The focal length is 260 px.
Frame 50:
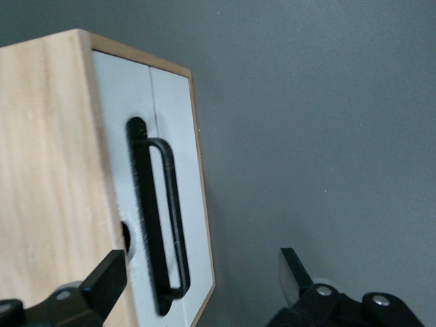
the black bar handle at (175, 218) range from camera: 25 centimeters.
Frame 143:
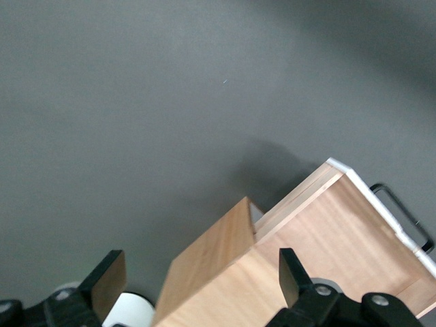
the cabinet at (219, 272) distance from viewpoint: 43 centimeters.
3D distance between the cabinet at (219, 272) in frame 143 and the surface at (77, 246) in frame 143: 45 centimeters.
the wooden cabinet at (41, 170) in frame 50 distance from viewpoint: 22 centimeters.
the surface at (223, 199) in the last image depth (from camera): 61 centimeters.
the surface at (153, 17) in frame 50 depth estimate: 39 centimeters.
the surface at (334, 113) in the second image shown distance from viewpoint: 54 centimeters.
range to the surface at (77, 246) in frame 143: 68 centimeters.
